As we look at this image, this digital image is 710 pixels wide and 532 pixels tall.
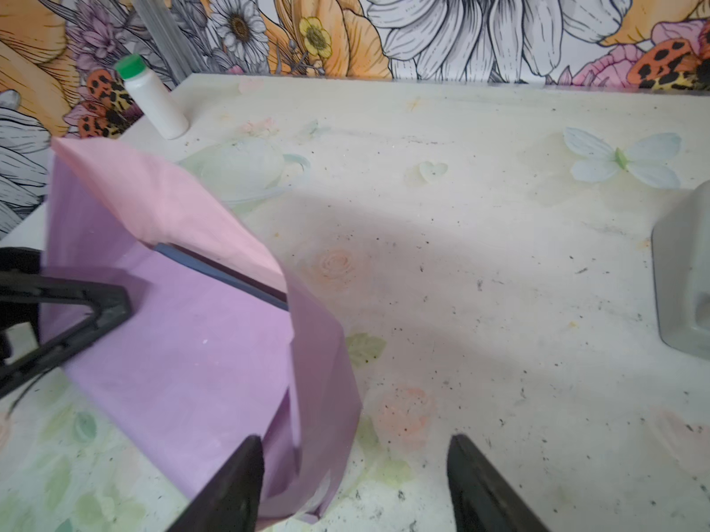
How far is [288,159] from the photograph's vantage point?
16.89 inches

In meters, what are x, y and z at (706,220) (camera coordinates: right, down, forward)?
(0.246, -0.030, 0.211)

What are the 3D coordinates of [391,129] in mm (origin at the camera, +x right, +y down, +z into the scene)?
(50, -173, 419)

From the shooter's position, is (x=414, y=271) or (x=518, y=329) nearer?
(x=518, y=329)

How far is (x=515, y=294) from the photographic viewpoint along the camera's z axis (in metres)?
0.256

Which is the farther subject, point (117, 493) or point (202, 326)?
point (117, 493)

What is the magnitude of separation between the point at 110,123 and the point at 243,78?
279 millimetres

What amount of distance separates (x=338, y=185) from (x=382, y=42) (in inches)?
10.77

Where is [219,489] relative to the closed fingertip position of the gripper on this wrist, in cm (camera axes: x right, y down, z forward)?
(-3.0, -0.7, -2.5)

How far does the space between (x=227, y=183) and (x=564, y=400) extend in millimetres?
441

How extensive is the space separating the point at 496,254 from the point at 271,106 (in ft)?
1.437

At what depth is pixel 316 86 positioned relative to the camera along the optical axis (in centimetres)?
52.7

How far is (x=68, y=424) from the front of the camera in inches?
10.69

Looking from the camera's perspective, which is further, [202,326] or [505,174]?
[505,174]

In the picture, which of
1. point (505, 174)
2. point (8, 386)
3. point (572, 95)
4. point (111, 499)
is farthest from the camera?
point (572, 95)

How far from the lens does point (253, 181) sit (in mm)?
416

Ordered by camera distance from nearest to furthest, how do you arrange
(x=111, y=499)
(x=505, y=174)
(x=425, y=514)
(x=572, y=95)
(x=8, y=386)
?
(x=8, y=386), (x=425, y=514), (x=111, y=499), (x=505, y=174), (x=572, y=95)

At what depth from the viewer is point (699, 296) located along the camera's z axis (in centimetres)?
20.1

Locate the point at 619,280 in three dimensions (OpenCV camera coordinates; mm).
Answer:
(218, 12, 245)

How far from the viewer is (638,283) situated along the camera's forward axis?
24.2 cm

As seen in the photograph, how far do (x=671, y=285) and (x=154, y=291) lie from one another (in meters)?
0.344

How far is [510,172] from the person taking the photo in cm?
33.3

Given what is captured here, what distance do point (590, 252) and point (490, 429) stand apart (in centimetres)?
17.4

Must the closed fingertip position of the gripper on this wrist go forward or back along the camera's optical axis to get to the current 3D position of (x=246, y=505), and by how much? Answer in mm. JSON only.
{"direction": "back", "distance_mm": 17}

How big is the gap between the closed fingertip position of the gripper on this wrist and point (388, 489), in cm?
14.1

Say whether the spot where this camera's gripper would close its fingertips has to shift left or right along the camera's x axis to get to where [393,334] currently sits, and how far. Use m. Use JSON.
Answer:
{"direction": "right", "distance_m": 0.034}

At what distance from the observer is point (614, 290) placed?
0.242m
